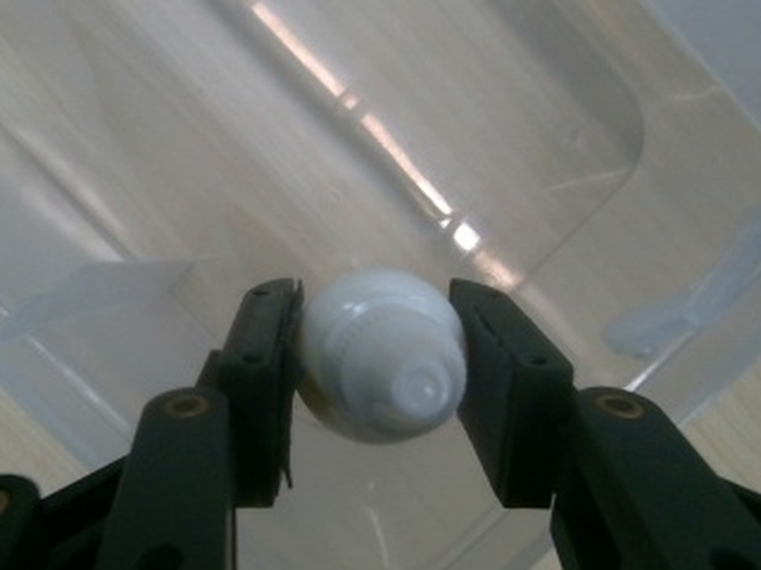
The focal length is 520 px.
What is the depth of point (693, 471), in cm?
5.7
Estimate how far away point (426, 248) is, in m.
0.198
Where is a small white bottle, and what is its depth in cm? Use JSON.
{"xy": [381, 331], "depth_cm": 8.0}
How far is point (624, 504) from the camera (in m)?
0.054
